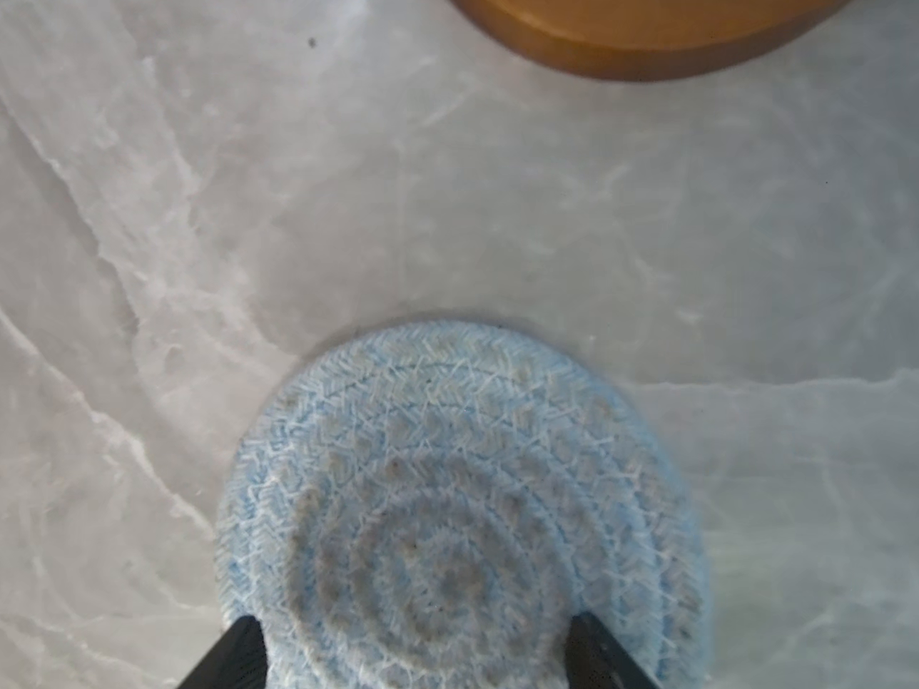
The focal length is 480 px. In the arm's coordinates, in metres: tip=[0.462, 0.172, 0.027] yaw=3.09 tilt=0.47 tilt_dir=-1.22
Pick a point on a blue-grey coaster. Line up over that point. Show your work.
Blue-grey coaster: pixel (457, 530)
Spot straight below the gripper: (415, 618)
Gap right in the image ~ 0.008 m
Gap up in the image ~ 0.018 m
Image right, in the arm's axes = (cos(yaw), sin(yaw)) = (cos(3.09), sin(3.09)) = (-0.999, 0.052)
Image up, in the arm's axes = (-sin(yaw), cos(yaw)) = (-0.052, -0.999)
Move = gap right * image right + gap up * image up = 0.008 * (-0.999, 0.052) + 0.018 * (-0.052, -0.999) = (-0.009, -0.018) m
Target = tip + move = (0.462, 0.172) + (-0.009, -0.018) = (0.453, 0.154) m
Length of the move = sqrt((-0.009)**2 + (-0.018)**2) = 0.02012 m
Lined up before moving (within 0.02 m)? 0.02012 >= 0.02, so no
